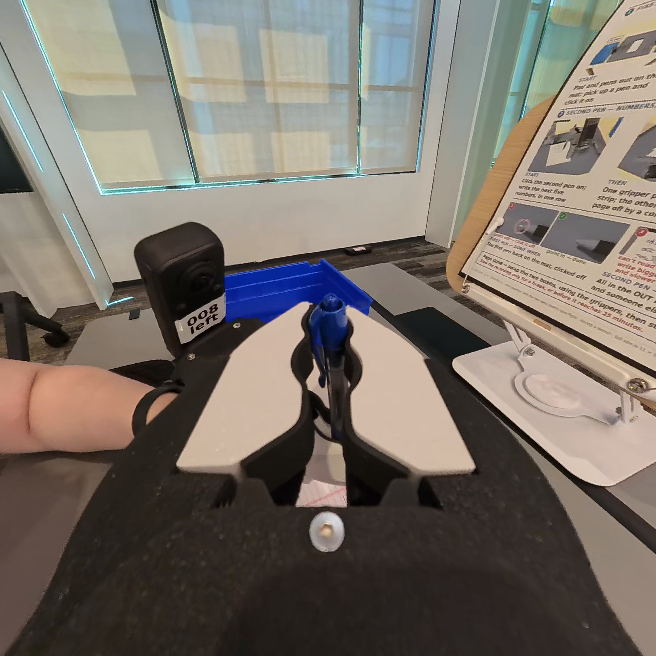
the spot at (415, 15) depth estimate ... 2.530 m.
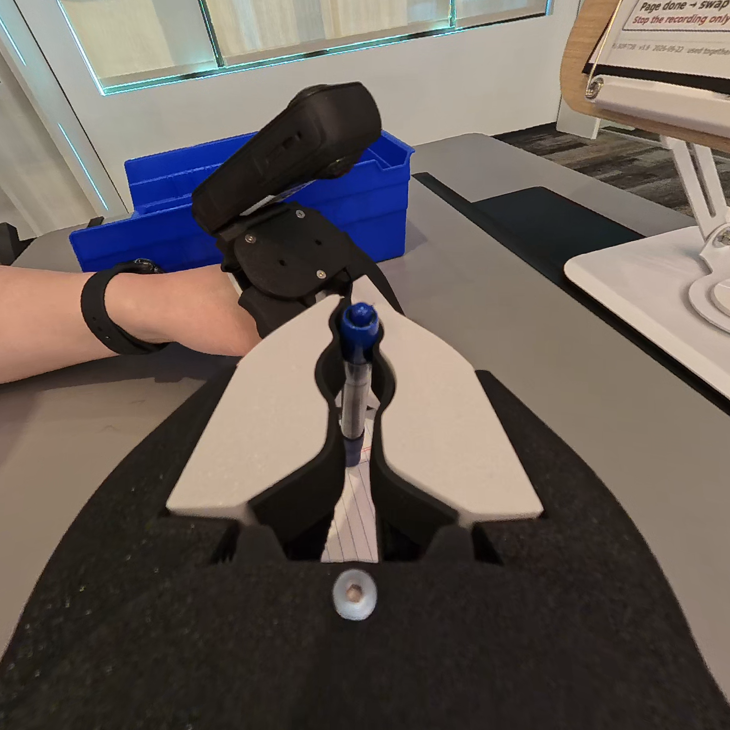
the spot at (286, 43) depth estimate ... 2.136 m.
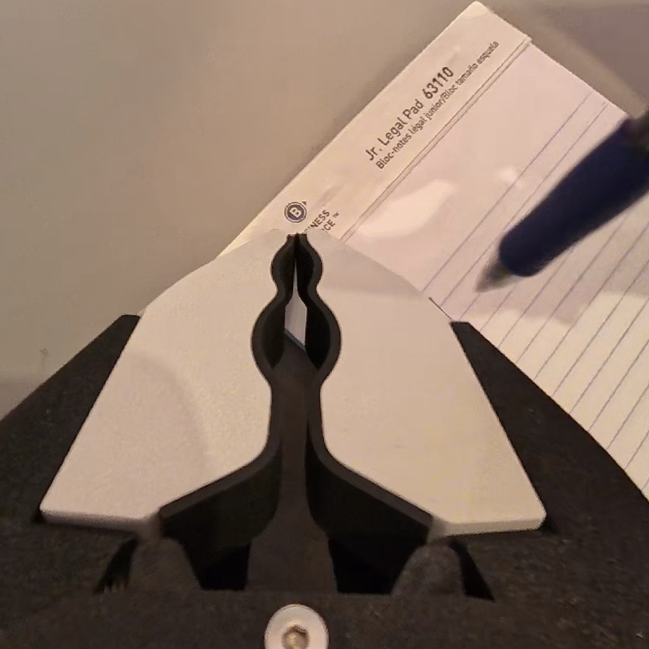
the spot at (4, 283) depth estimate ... 0.136 m.
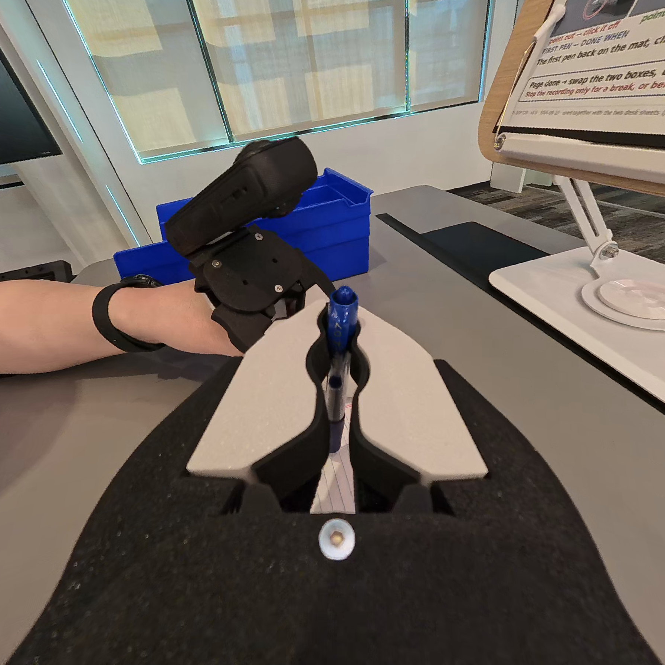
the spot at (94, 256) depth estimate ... 2.339 m.
